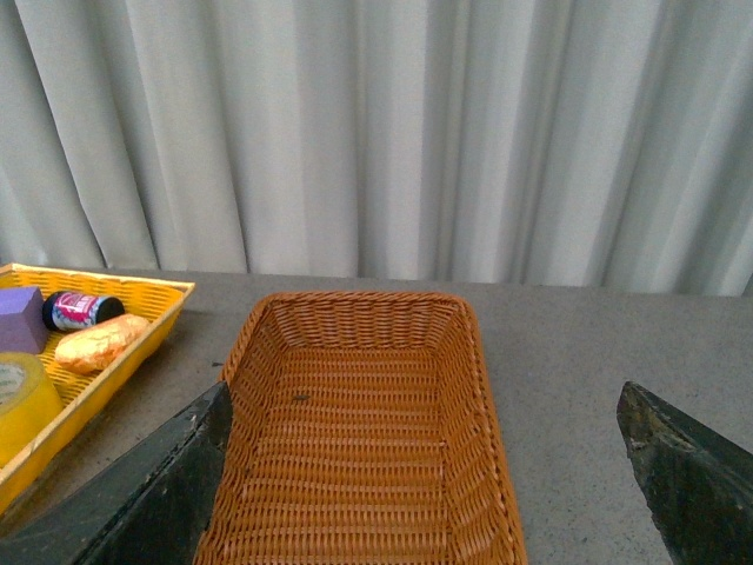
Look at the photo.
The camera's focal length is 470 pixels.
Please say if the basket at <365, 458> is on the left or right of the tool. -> Left, judging by the image.
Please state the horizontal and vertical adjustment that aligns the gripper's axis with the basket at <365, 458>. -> Shift 1.9 centimeters left and 26.1 centimeters down.
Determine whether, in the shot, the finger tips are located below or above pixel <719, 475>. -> The finger tips appear above pixel <719, 475> in the shot.
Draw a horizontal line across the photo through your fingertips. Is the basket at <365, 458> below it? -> Yes.
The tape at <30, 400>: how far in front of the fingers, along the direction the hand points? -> 21.1 centimeters forward.
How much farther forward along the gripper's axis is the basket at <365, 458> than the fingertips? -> About 20.2 centimeters along the axis.
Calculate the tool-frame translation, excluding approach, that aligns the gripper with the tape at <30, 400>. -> It's 29.8 centimeters left and 20.5 centimeters down.
